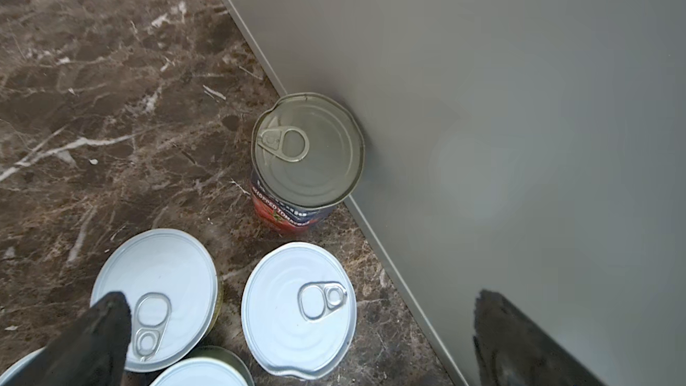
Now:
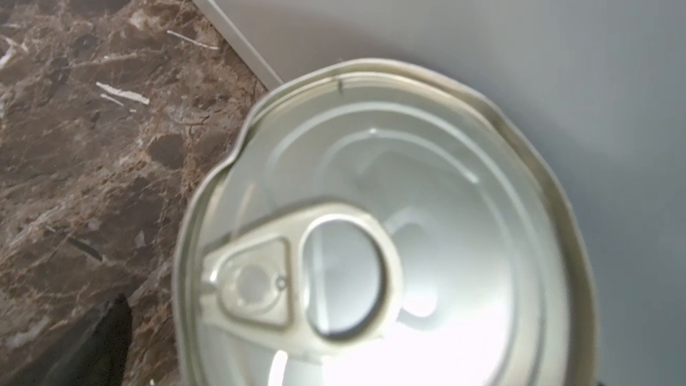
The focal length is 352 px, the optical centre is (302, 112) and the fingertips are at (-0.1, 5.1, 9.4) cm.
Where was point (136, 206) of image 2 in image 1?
[213, 144]
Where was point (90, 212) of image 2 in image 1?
[192, 142]
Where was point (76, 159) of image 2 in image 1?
[189, 118]
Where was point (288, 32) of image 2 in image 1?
[294, 69]
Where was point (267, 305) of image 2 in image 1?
[273, 144]
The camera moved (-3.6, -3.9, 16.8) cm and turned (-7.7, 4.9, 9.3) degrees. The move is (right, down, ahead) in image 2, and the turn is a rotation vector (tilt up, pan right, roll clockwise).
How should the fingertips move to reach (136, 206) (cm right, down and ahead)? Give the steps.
In image 1: (213, 144)
Lens distortion: small
Corrected for the turn = (213, 144) rotated by (7.7, -4.9, -9.3) degrees = (184, 114)
Disparity in y = 114 - 206 = -92 px
Pixels from centre = 114 - 112 = 2 px
Depth = (focal length * move down - pixels from centre * move ahead) / disparity = (352 * (-3.9) - 2 * 16.8) / (-92) = (-1372.8 - 33.6) / (-92) = -1406.4 / (-92) = 15.3 cm
Right of the camera ≈ -7.2 cm
Down from the camera ≈ 3.8 cm
From the fingertips = (right, down, depth) - fingertips = (-7.2, 3.8, 15.3) - (-0.1, 5.1, 9.4) = (-7.1, -1.3, 5.9) cm
Is that point where the fingertips would close? no
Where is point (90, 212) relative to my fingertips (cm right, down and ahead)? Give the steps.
In image 1: (192, 142)
Lens distortion: small
Corrected for the turn = (192, 142) rotated by (7.7, -4.9, -9.3) degrees = (161, 115)
Disparity in y = 115 - 212 = -97 px
Pixels from centre = 115 - 112 = 3 px
Depth = (focal length * move down - pixels from centre * move ahead) / disparity = (352 * (-3.9) - 3 * 16.8) / (-97) = (-1372.8 - 50.4) / (-97) = -1423.2 / (-97) = 14.7 cm
Right of the camera ≈ -8.9 cm
Down from the camera ≈ 3.9 cm
From the fingertips = (right, down, depth) - fingertips = (-8.9, 3.9, 14.7) - (-0.1, 5.1, 9.4) = (-8.8, -1.2, 5.3) cm
Is that point where the fingertips would close? no
